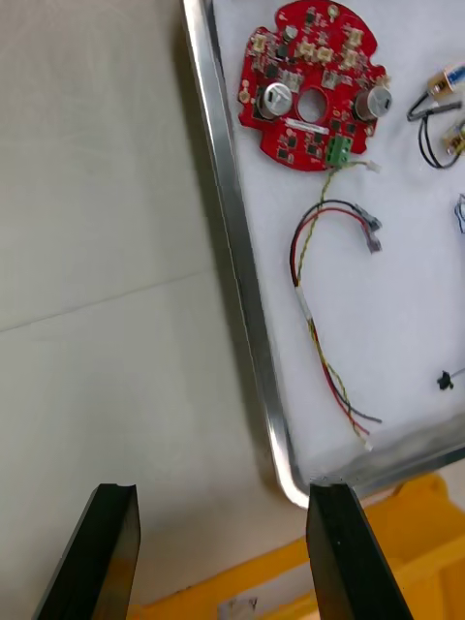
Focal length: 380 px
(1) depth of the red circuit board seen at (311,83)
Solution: 222 millimetres, roughly.
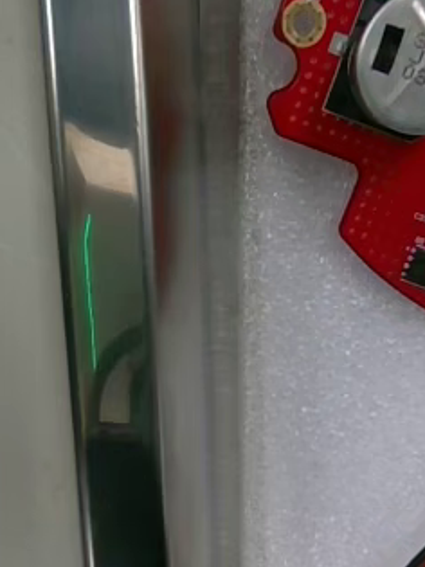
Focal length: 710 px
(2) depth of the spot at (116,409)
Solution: 90 millimetres, roughly.
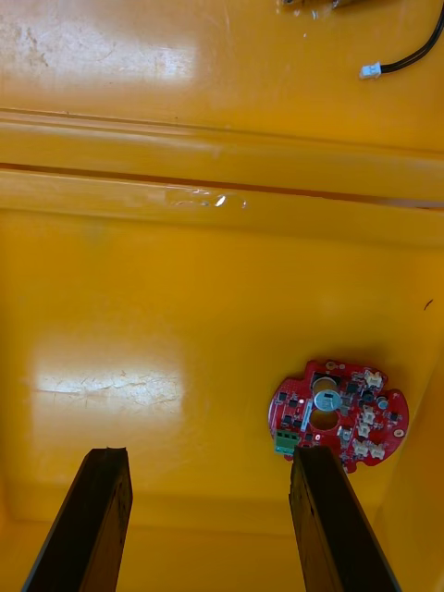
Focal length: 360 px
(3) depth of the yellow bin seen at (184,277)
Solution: 219 millimetres, roughly.
